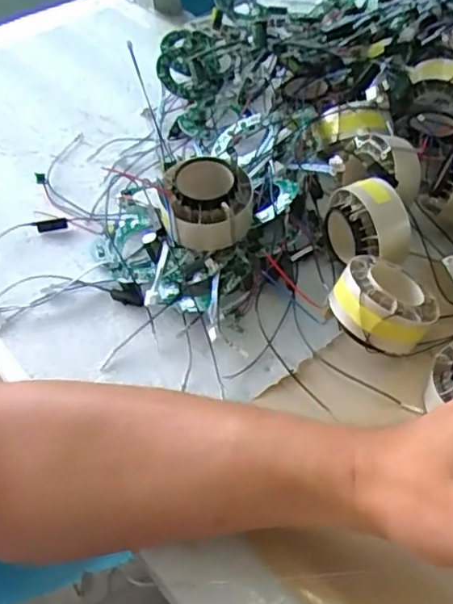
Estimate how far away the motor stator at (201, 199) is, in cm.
43.8
